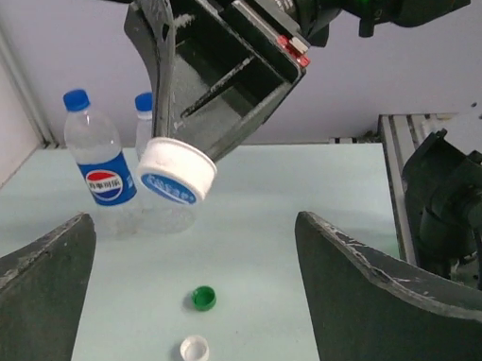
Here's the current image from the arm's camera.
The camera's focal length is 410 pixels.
**Question:** To get the green cap at (204, 296) sliding away from the Pepsi-labelled bottle at (90, 130), which side of it do I hit, right or left, camera view?
**Answer:** Left.

**Question:** In a per-half count of items, which half's total, right or left, does the blue cap at (76, 97) add to?
**Answer:** Left.

**Question:** Which would a lidar pulse from the camera bounce back from sooner: the white cap at (176, 170) or the Pepsi-labelled bottle at (90, 130)?
**Answer:** The white cap.

**Question:** If a marble started at the Pepsi-labelled bottle at (90, 130) and rolled straight toward the right edge of the photo, would it cross the photo's centre line?
**Answer:** Yes.

**Question:** Reading the image from its top edge downward, does the Pepsi-labelled bottle at (90, 130) come after the green cap at (204, 296)?
**Answer:** No.

**Question:** Sliding the green cap at (204, 296) away from the blue cap at (76, 97)? Push it right or left, as the camera sees it?
**Answer:** Right.

